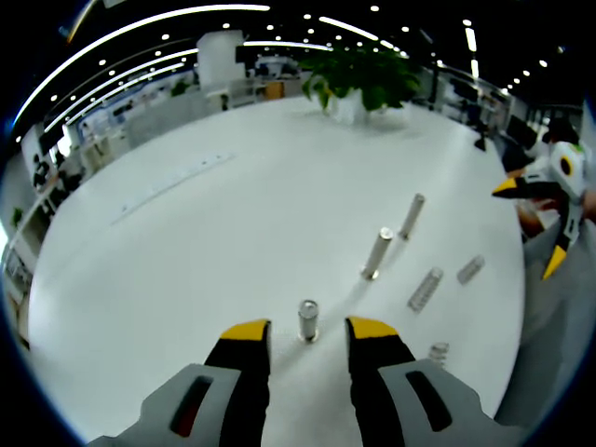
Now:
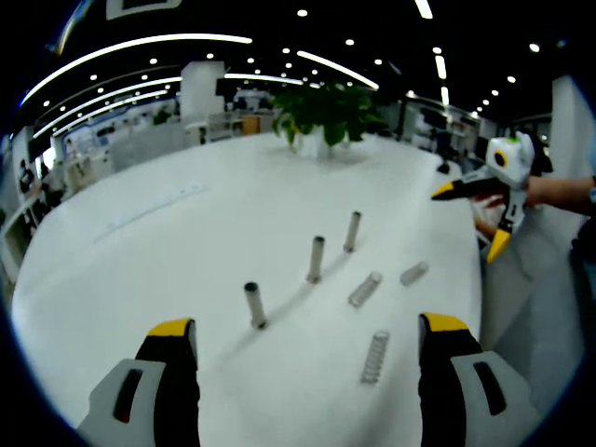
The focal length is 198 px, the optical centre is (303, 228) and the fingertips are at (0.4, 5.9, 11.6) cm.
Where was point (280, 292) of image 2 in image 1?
[333, 292]
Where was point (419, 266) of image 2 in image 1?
[475, 261]
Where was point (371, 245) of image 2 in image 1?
[425, 231]
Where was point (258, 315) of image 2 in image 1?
[308, 327]
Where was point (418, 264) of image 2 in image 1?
[474, 259]
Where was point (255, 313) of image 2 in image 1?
[305, 325]
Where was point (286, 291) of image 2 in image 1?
[339, 291]
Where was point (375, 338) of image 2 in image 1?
[434, 350]
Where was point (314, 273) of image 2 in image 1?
[371, 269]
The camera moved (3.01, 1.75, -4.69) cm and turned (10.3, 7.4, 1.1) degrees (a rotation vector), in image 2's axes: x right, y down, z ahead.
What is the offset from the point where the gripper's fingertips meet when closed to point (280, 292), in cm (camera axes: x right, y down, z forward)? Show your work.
In image 1: (333, 292)
Lens distortion: small
With the camera's turn undone = (333, 292) rotated by (-10.3, -7.4, -1.1) degrees = (310, 333)
Disparity in y = 333 - 292 = 41 px
Pixels from centre = 333 - 228 = 105 px
Depth = (focal length * move down - pixels from centre * move ahead) / disparity = (198 * 1.75 - 105 * (-4.69)) / 41 = (346.5 - (-492.45)) / 41 = 838.95 / 41 = 20.5 cm
Right of the camera ≈ -2.5 cm
Down from the camera ≈ 6.9 cm
From the fingertips = (right, down, depth) - fingertips = (-2.5, 6.9, 20.5) - (0.4, 5.9, 11.6) = (-2.9, 1.0, 8.9) cm
Between the fingers? no
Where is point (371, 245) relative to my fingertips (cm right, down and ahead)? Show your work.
In image 1: (425, 231)
Lens distortion: too large to triangulate
Depth ≈ 28.4 cm
Right of the camera ≈ 10.1 cm
Down from the camera ≈ 2.6 cm
From the fingertips = (right, down, depth) - fingertips = (10.1, 2.6, 28.4) - (0.4, 5.9, 11.6) = (9.7, -3.3, 16.8) cm
Between the fingers? no
